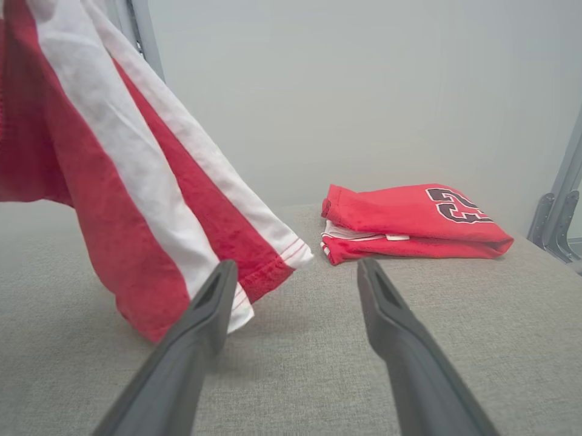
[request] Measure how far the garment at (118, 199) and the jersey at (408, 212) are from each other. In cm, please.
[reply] 29.9 cm
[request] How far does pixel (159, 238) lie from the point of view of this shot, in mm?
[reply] 169 mm
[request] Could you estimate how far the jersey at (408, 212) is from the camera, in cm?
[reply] 35.2 cm
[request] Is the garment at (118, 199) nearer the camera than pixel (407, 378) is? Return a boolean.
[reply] false
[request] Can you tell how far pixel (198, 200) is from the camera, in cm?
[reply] 18.8 cm
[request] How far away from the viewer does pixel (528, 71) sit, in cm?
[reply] 65.4 cm
